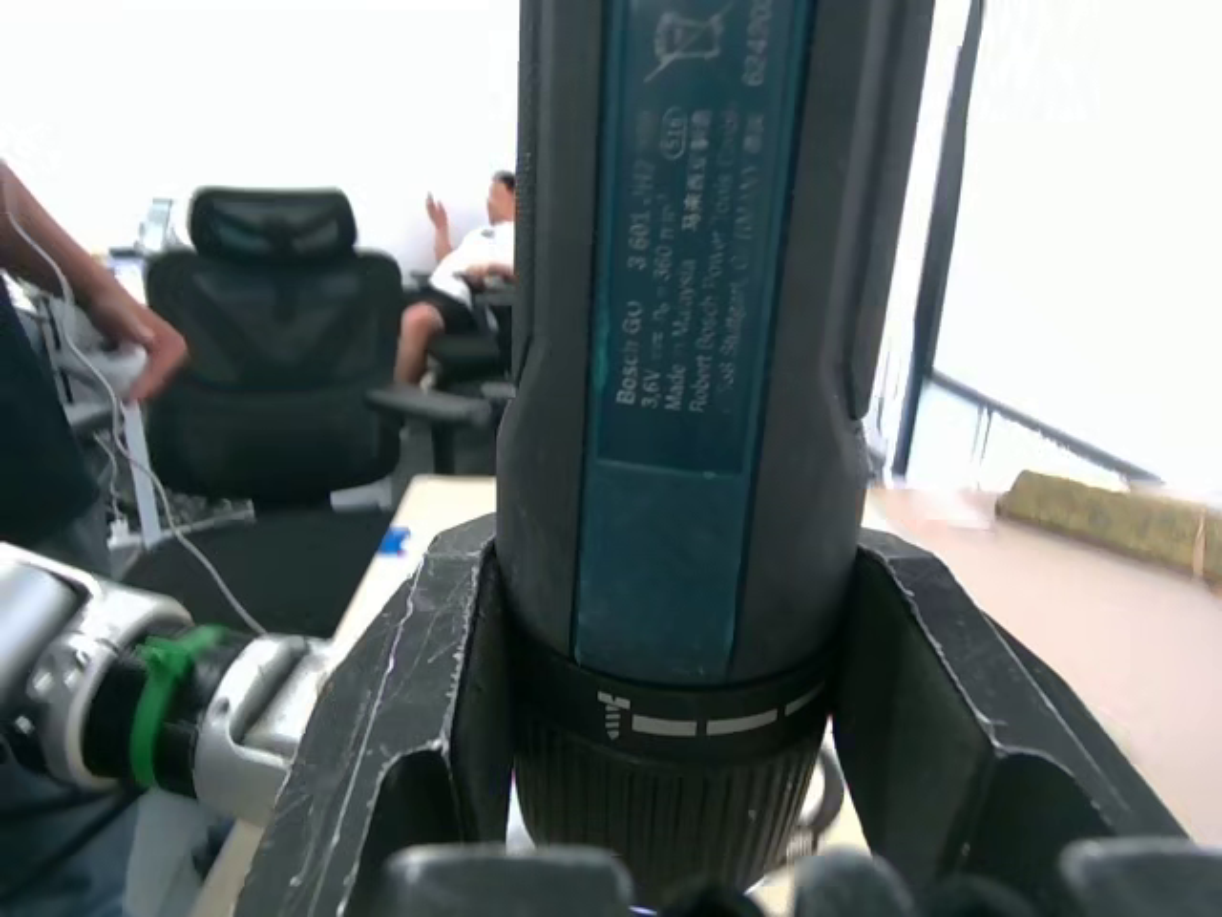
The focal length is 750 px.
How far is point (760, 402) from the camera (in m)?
0.06
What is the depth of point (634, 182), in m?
0.06
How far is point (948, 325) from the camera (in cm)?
136.2
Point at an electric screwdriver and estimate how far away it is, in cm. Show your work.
Position in the image: (680, 453)
Edge pixels: (501, 435), (863, 454)
Size in the image = √((863 − 501)² + (454 − 435)²) = 362 px
True size ≈ 3.3 cm
Distance from the camera = focal length × true size / size in the image = 750 × 3.3 / 362 = 6.8 cm
